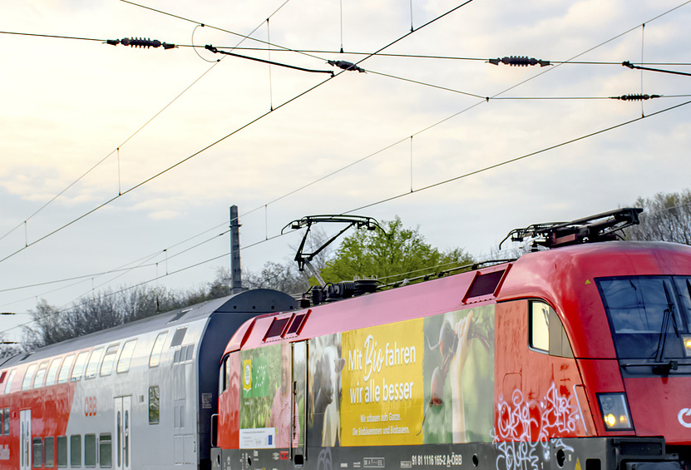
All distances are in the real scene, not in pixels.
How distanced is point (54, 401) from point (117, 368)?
474 centimetres

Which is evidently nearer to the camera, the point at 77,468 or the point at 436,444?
the point at 436,444

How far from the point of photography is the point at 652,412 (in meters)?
13.1

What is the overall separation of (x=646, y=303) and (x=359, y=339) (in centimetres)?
582

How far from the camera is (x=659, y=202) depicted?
64926 millimetres

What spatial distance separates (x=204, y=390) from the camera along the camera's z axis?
2425 cm

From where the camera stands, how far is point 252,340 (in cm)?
2253

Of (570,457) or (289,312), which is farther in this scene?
(289,312)

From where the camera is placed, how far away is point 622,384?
13145 millimetres

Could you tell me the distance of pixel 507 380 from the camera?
47.7ft

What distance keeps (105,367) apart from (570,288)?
17.6 metres

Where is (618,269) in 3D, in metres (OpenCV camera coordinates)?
(3.17, 0.40, 13.82)

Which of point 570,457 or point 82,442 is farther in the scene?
point 82,442

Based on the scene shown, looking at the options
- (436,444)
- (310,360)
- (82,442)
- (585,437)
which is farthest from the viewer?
(82,442)

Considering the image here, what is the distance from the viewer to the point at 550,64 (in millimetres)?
17748

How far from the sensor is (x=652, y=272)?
14.0m

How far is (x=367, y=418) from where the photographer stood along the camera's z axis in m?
18.1

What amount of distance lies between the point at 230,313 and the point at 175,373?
5.72 ft

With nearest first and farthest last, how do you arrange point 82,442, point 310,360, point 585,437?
point 585,437 < point 310,360 < point 82,442

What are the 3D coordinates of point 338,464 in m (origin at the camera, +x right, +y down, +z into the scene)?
(-0.12, 3.65, 18.86)

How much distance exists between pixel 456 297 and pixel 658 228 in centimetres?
4943

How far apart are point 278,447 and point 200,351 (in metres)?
4.11

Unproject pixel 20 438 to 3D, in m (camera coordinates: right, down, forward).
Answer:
(-9.43, 5.92, 34.66)
